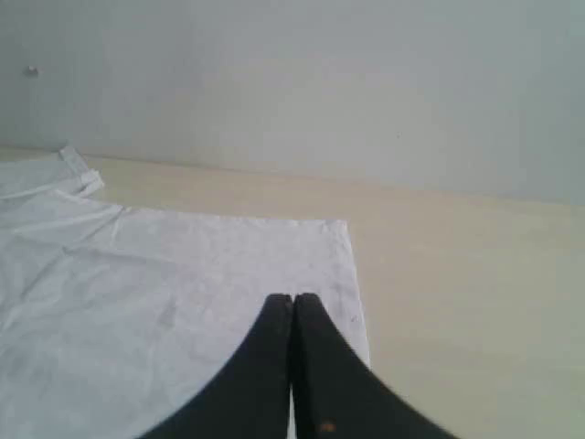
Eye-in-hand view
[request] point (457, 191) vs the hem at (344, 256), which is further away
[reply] point (457, 191)
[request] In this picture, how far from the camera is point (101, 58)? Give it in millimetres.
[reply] That's 596 millimetres.
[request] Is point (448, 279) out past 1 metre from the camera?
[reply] No.
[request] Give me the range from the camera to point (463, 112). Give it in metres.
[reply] I'd say 0.589 metres.
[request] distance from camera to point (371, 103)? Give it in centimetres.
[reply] Estimated at 59.5 centimetres.
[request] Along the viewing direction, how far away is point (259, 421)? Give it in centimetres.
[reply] Approximately 6.4 centimetres.
